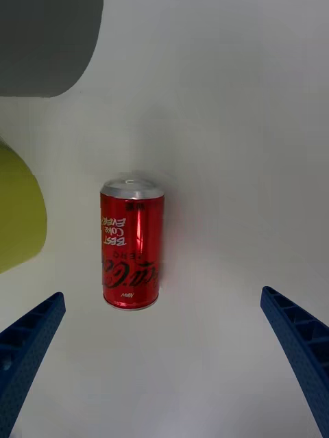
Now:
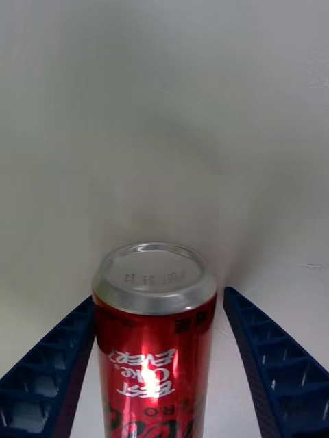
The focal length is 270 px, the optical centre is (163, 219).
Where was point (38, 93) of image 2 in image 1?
[105, 91]
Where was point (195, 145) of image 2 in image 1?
[175, 126]
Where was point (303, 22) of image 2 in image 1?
[231, 63]
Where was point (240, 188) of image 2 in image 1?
[196, 153]
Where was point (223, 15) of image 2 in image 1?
[193, 56]
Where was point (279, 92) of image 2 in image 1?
[218, 99]
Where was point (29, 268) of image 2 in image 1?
[87, 190]
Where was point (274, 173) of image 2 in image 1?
[214, 146]
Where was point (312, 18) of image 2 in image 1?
[235, 61]
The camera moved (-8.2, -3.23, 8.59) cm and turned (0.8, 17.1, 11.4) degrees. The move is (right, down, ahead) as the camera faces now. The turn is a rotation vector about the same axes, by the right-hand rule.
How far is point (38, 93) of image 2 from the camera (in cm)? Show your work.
Same point in image 1: (105, 91)
Lens distortion: small
Without the rotation = (105, 91) rotated by (-0.8, -17.1, -11.4) degrees = (-15, 103)
Shift in x = -15 - 38 = -53 px
Pixels from centre = -15 - 163 = -178 px
Depth = (focal length * move right - pixels from centre * move ahead) / shift = (270 * (-8.2) - (-178) * 8.59) / (-53) = (-2214 - (-1529.02)) / (-53) = -684.98 / (-53) = 12.9 cm
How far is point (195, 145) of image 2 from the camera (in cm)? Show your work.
Same point in image 1: (175, 126)
Lens distortion: small
Without the rotation = (175, 126) rotated by (-0.8, -17.1, -11.4) degrees = (74, 134)
Shift in x = 74 - 195 = -121 px
Pixels from centre = 74 - 163 = -89 px
Depth = (focal length * move right - pixels from centre * move ahead) / shift = (270 * (-8.2) - (-89) * 8.59) / (-121) = (-2214 - (-764.51)) / (-121) = -1449.49 / (-121) = 12.0 cm
